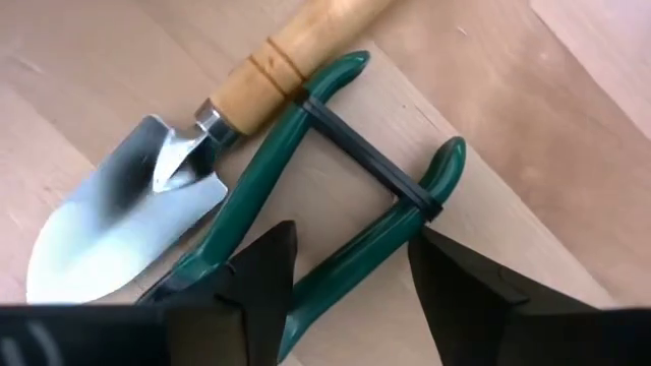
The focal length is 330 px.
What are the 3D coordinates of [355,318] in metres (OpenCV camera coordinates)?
(0.010, 0.044, 0.106)

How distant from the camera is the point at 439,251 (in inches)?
3.30

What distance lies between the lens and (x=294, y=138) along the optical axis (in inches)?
3.65

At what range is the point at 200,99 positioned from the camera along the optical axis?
0.323ft

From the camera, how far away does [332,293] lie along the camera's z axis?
9.3 centimetres

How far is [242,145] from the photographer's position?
0.100m

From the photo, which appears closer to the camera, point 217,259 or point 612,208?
point 217,259

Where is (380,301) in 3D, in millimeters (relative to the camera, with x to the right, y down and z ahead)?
(18, 38, 106)

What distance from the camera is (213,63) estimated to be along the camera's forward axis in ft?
0.323

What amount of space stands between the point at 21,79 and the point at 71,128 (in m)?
0.019

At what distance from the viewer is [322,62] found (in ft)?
0.314

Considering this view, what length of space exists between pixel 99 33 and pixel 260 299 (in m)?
0.091

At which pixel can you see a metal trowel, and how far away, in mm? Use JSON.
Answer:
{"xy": [122, 229], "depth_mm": 96}

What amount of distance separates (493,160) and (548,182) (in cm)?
2.1

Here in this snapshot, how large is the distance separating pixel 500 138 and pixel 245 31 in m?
0.087

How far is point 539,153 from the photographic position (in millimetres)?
107
